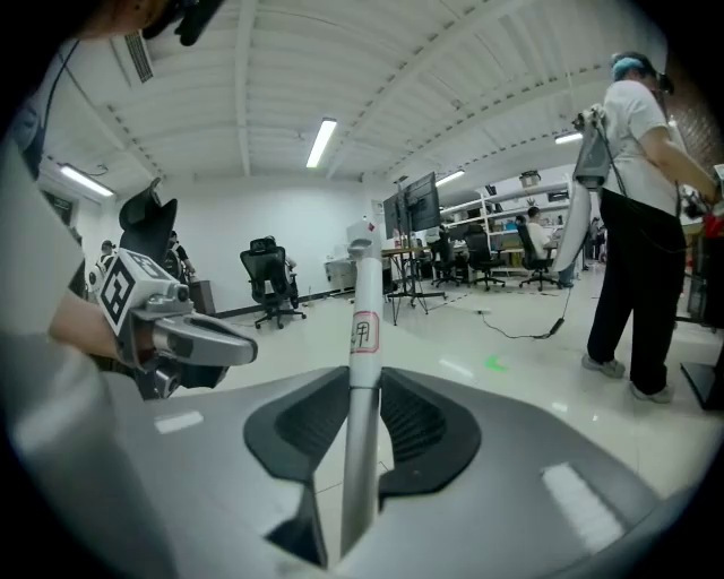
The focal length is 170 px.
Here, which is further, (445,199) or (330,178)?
(445,199)

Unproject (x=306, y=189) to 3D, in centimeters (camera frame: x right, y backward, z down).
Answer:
(-128.0, -320.1, -201.5)

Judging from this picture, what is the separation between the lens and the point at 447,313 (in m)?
1.696

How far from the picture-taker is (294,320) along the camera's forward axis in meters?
2.164

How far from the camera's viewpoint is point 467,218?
13.216 feet

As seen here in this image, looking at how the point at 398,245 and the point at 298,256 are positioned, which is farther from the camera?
the point at 298,256

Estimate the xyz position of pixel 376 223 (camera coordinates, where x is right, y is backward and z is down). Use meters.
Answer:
(0.219, -3.931, -1.478)

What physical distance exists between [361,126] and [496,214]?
3.199 meters

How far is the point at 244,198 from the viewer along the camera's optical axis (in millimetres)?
2624

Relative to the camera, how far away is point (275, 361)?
114.4 cm

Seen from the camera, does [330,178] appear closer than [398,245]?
No

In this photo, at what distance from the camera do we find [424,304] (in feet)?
6.909

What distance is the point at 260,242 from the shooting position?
64.25 inches

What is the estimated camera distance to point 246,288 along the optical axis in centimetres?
279.8

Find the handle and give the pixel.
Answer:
(362, 329)

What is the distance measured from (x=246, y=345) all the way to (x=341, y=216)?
3843mm

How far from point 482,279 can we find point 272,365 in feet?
10.305

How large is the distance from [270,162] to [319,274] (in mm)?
2446
